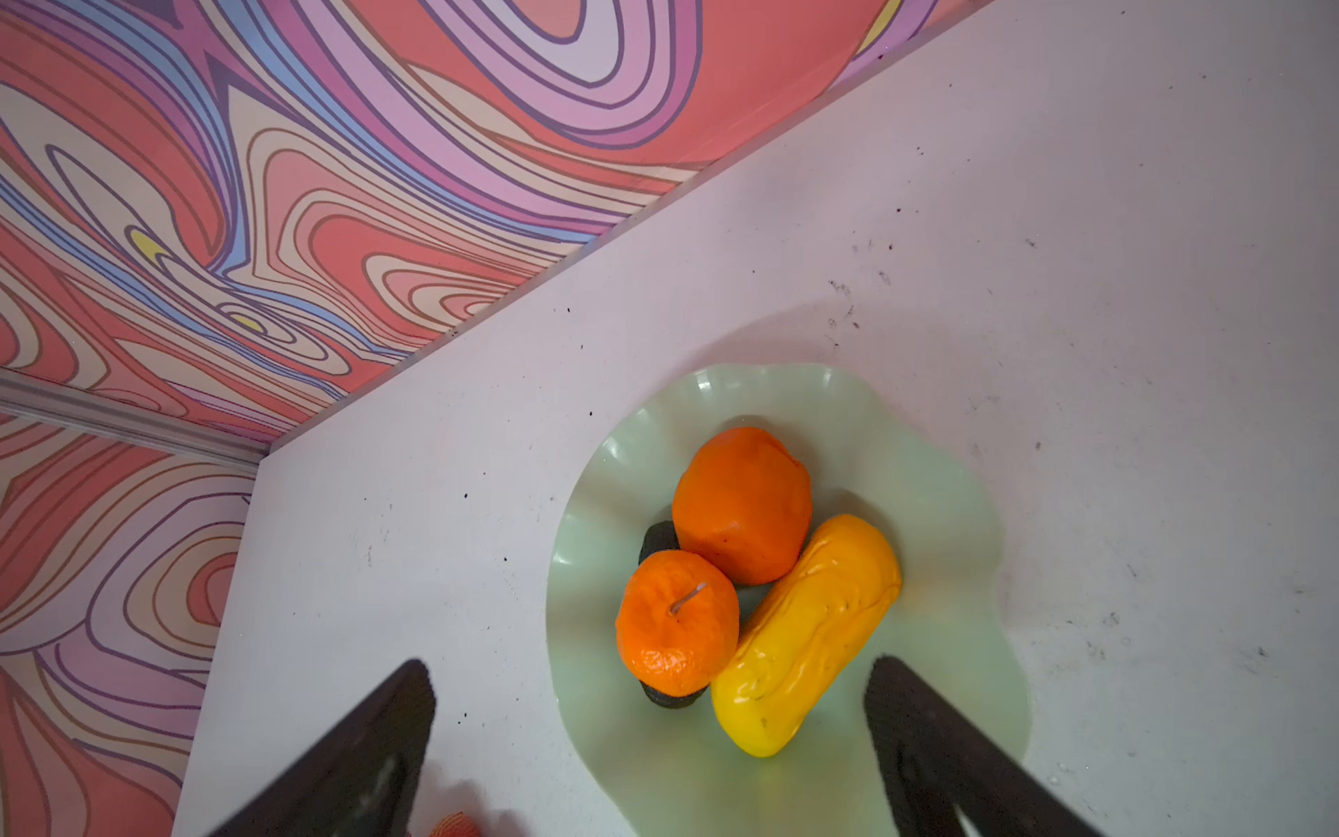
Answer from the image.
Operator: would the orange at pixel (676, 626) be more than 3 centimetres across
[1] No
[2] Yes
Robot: [2] Yes
